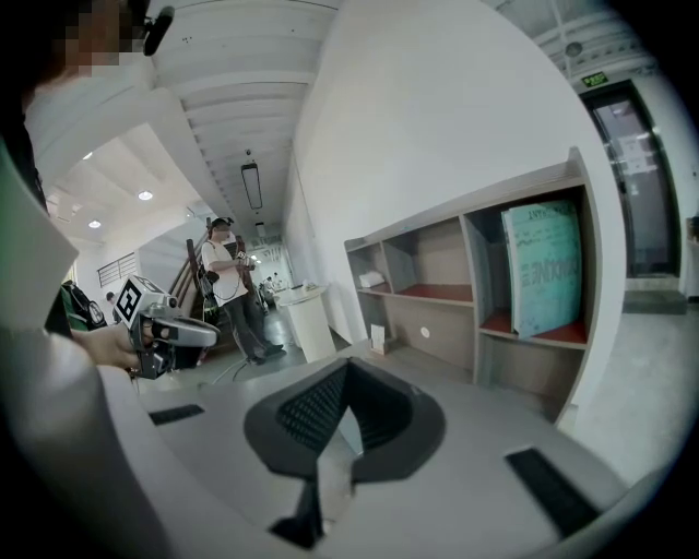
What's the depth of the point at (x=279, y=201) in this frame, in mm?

3167 millimeters

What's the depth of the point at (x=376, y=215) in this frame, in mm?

769 millimeters

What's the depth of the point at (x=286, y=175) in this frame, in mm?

2341 millimeters

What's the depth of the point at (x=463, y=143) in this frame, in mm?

325 millimeters

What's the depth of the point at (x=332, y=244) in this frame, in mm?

1365 millimeters

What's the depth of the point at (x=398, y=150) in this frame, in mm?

526 millimeters

